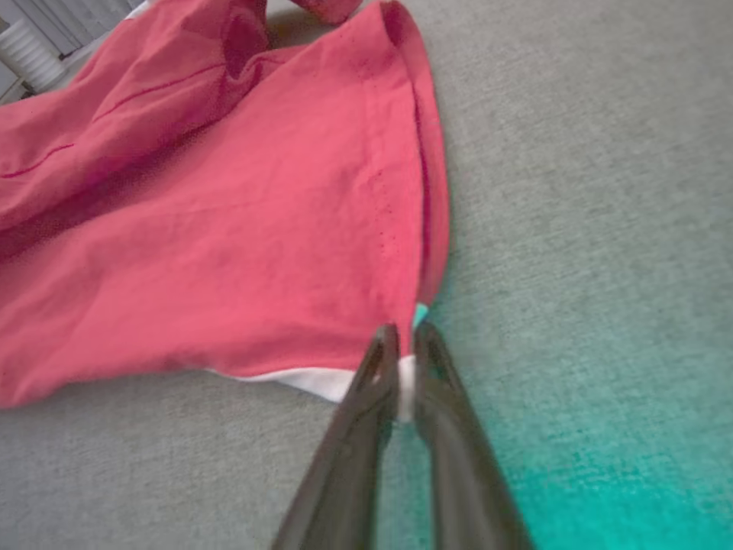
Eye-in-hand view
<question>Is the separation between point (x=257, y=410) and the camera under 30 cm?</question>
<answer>yes</answer>
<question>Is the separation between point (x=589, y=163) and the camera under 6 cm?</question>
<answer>no</answer>
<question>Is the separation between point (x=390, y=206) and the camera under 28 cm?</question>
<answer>yes</answer>
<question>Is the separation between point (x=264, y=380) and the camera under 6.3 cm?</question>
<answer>no</answer>
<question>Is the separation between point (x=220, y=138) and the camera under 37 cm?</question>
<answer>yes</answer>
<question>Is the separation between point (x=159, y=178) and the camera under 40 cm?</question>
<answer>yes</answer>
